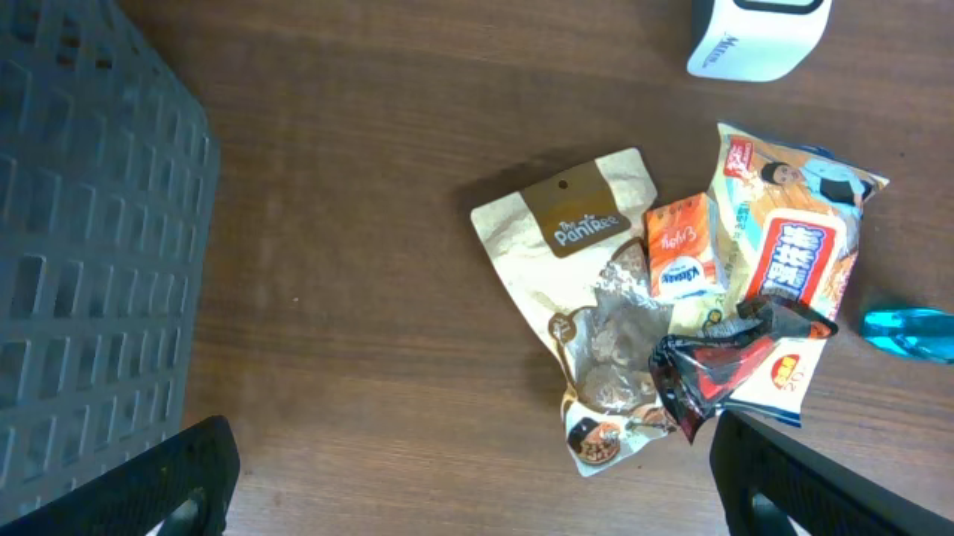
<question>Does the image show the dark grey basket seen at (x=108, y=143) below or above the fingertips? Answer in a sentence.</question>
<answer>In the image, the dark grey basket seen at (x=108, y=143) is above the fingertips.</answer>
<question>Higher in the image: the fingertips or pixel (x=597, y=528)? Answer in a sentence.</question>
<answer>The fingertips are higher in the image.</answer>
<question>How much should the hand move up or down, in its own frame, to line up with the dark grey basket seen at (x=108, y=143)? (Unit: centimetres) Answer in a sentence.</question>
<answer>On the wrist cam picture, the dark grey basket is away from where the fingers aim, vertically, by 2.1 cm up.</answer>
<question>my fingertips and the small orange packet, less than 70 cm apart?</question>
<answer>yes</answer>
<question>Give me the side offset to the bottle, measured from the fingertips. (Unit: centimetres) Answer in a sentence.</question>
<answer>The side-to-side move that centers the gripper on the bottle is 33.4 cm right.</answer>
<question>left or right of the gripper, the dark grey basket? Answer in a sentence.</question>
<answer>In this image, the dark grey basket sits on the gripper's left.</answer>
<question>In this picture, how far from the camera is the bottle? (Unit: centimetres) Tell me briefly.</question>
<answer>The bottle lies at roughly 36.7 cm from the camera.</answer>
